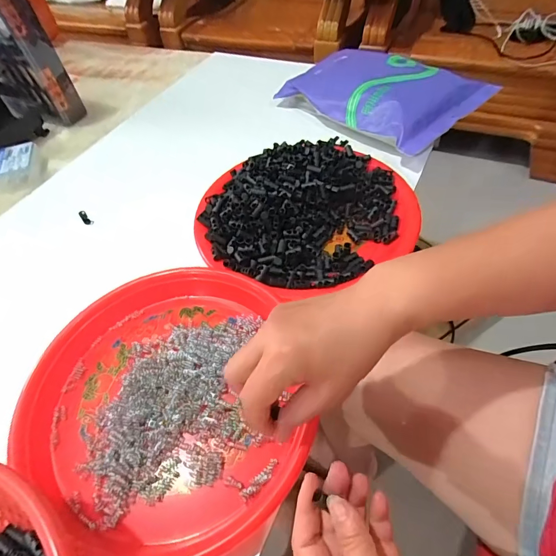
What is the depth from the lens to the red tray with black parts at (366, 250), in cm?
44.4
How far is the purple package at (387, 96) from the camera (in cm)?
59.6
